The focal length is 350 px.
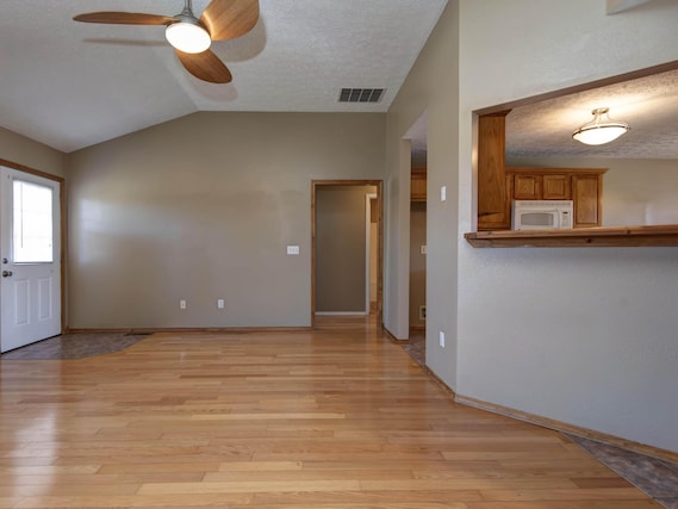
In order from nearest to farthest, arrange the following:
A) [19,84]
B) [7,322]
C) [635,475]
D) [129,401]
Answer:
[635,475]
[129,401]
[19,84]
[7,322]

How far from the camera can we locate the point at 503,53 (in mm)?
2372

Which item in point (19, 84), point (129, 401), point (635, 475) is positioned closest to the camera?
point (635, 475)

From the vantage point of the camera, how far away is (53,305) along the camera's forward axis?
4.36m

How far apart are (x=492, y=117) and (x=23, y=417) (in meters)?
3.85

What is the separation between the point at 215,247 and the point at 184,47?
300cm

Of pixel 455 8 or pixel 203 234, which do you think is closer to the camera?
pixel 455 8

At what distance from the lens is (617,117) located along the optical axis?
383cm

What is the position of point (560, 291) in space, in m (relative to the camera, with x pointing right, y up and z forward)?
(1.37, -0.23, 2.23)

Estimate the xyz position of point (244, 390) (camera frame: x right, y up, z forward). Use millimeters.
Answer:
(-758, -1087, 2756)

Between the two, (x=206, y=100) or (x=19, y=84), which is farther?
(x=206, y=100)

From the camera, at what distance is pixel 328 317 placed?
234 inches

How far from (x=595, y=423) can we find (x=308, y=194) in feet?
12.6

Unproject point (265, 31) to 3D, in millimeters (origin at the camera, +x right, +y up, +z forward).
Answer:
(-653, 1953, 3029)

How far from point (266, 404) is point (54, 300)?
373cm

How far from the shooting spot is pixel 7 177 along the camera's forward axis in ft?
12.0

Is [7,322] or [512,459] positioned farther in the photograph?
[7,322]

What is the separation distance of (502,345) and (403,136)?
2.59 meters

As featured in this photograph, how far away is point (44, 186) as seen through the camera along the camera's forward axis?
4256 millimetres

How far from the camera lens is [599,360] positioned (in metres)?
2.13

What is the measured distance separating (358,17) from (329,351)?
3.22 meters

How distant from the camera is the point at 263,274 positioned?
15.9 feet

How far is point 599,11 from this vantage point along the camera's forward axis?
203 cm
